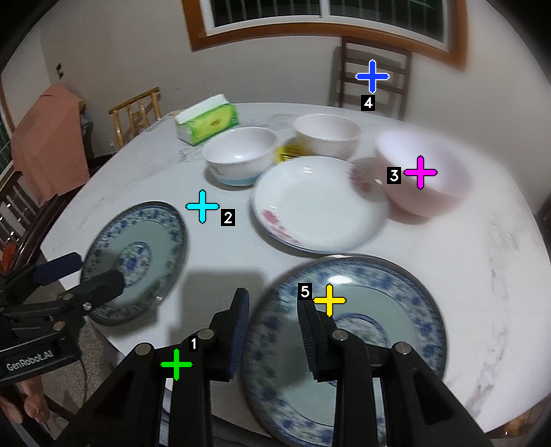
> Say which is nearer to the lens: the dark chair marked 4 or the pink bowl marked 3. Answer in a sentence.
The closer one is the pink bowl.
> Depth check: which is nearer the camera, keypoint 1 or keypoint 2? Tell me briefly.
keypoint 1
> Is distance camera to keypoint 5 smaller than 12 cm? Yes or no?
no
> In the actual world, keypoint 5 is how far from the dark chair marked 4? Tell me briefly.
About 115.3 cm, straight-line.
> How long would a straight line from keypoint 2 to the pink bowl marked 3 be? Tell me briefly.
Just about 35.1 cm.
